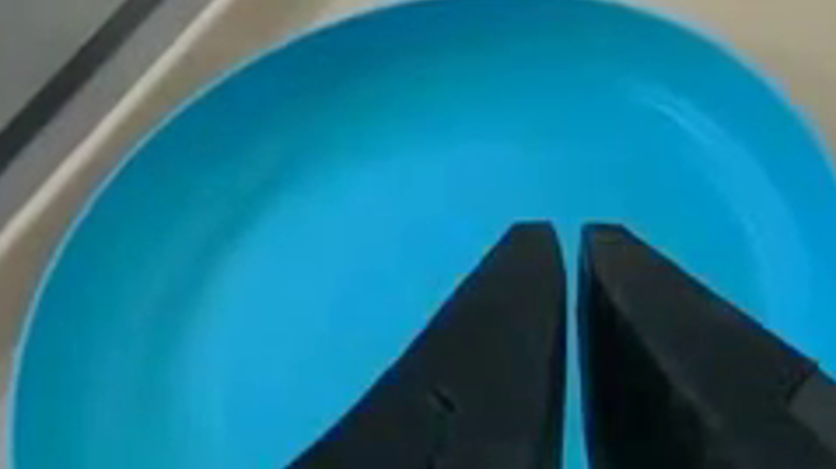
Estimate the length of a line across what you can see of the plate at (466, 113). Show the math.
Real span ~ 25.5 cm
Edges: (37, 302), (828, 158)
Span in the image = sqrt((828 - 37)**2 + (302 - 158)**2) = 804 px
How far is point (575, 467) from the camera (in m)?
0.31
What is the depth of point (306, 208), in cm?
41.0
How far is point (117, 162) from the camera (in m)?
0.40
